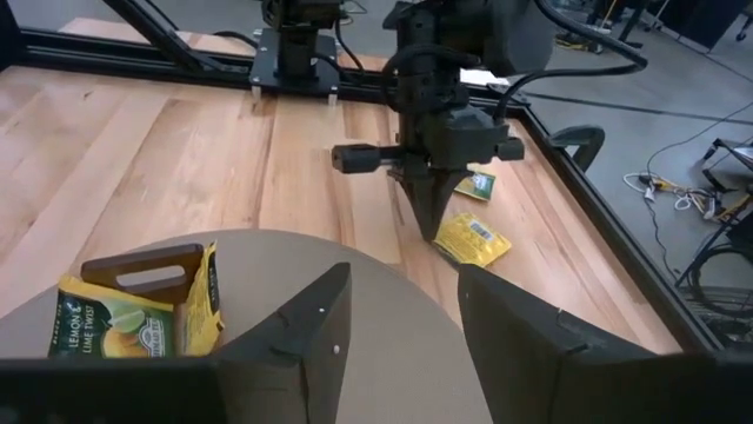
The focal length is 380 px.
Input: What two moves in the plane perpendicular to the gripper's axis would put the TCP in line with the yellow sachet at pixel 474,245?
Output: Right by 9.3 centimetres, down by 11.2 centimetres.
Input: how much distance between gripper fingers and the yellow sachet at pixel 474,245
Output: Approximately 29.8 centimetres.
